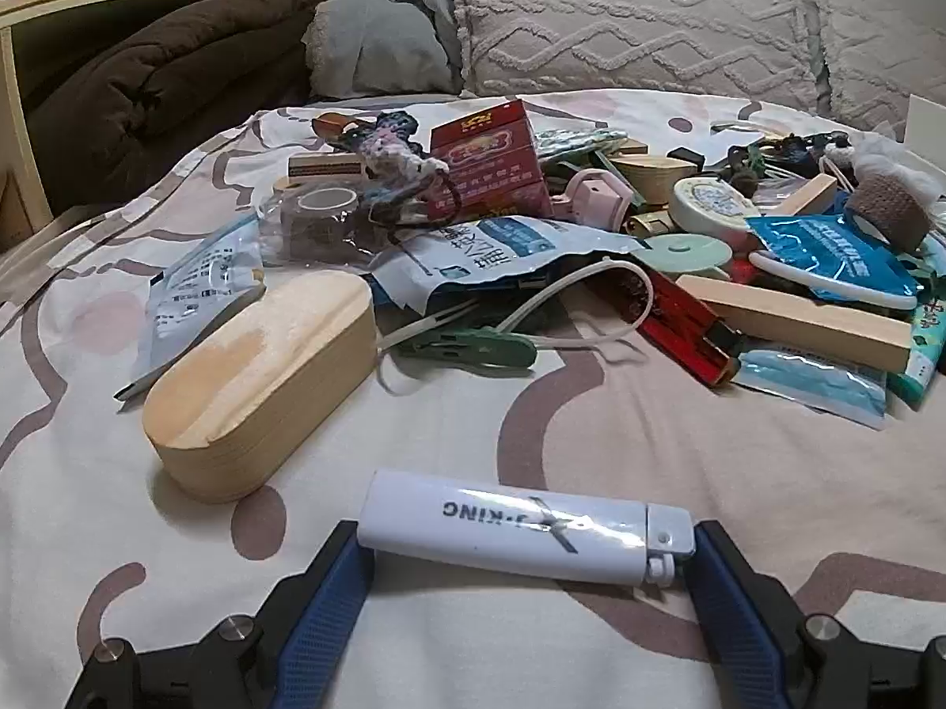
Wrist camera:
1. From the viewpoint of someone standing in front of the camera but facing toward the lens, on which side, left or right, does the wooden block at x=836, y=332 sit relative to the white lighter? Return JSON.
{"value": "left"}
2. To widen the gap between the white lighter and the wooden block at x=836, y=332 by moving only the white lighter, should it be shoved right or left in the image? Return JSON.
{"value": "left"}
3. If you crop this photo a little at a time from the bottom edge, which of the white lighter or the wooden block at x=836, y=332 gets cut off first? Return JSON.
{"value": "the white lighter"}
